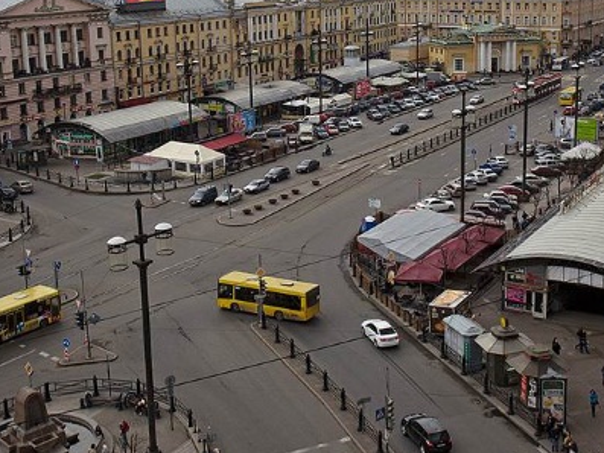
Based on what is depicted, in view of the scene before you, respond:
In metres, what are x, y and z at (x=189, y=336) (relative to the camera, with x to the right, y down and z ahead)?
(-4.89, 4.80, 43.14)

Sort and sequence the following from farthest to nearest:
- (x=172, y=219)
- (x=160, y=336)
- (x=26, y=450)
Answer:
(x=172, y=219) > (x=160, y=336) > (x=26, y=450)

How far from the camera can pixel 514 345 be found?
1457 inches

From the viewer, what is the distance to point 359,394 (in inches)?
1458

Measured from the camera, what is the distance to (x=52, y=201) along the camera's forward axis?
224ft

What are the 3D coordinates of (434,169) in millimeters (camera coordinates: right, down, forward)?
(10277, -4428, 75530)

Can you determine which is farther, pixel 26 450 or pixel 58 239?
pixel 58 239

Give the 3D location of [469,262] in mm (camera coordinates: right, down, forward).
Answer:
(8447, 1808, 49099)

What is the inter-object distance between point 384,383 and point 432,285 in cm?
1115

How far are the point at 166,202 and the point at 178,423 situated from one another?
33.3m

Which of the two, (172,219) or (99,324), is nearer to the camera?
(99,324)

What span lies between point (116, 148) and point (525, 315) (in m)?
45.4

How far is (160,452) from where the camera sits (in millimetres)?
32304

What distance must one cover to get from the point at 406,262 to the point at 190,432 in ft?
60.5

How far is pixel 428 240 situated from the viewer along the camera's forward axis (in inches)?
2011

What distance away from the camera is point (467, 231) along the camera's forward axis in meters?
51.4

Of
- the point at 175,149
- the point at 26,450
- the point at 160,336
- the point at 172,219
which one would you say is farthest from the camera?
the point at 175,149

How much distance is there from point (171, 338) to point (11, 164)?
4122 centimetres

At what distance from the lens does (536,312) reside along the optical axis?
44.2 meters

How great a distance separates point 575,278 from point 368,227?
15.9 metres

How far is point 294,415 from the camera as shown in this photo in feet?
116

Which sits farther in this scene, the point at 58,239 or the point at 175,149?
the point at 175,149

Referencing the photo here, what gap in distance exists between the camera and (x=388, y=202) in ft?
214
